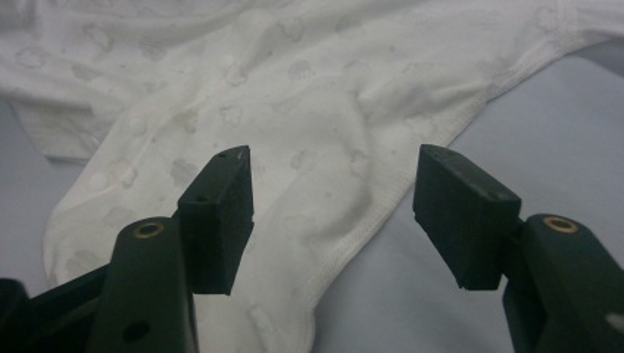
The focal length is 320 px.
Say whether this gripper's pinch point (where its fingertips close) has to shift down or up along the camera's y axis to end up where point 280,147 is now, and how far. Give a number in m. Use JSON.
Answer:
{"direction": "up", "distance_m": 0.021}

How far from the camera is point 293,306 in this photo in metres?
0.12

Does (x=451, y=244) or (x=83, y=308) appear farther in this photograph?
(x=451, y=244)

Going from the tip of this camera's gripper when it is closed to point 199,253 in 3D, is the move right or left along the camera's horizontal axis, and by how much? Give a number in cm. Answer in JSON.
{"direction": "left", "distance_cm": 3.5}

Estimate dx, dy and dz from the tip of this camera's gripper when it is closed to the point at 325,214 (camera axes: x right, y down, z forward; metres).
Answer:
(-0.003, 0.009, 0.022)

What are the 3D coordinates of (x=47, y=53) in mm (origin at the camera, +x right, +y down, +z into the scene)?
(-164, -76, 197)

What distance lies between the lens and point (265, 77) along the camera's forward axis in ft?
0.62

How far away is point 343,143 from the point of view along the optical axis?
15.0 centimetres

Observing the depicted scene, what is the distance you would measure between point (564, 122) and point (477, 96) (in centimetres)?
3.8

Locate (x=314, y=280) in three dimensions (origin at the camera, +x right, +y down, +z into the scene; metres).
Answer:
(0.001, 0.039, 0.119)

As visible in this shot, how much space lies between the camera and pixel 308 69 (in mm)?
183

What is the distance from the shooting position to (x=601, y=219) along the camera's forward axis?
12.2 centimetres

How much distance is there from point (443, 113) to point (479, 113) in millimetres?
17

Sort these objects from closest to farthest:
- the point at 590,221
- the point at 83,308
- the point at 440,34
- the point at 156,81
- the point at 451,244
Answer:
the point at 83,308 → the point at 451,244 → the point at 590,221 → the point at 440,34 → the point at 156,81

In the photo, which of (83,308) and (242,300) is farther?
(242,300)

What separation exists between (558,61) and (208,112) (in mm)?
181

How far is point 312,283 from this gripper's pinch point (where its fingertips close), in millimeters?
35

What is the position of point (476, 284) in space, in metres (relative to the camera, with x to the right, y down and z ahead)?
(0.041, 0.027, 0.080)

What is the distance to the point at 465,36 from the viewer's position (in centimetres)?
16.4

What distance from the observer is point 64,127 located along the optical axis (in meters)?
0.19

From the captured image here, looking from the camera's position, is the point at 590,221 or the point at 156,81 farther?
the point at 156,81

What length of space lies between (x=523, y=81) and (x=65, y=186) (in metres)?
0.27

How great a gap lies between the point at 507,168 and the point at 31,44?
0.28 meters

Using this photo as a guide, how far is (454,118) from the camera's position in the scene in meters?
0.15

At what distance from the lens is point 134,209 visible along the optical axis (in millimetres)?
160

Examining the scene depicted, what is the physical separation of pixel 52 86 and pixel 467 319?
240 millimetres

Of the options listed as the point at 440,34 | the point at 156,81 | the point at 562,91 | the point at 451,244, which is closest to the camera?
the point at 451,244
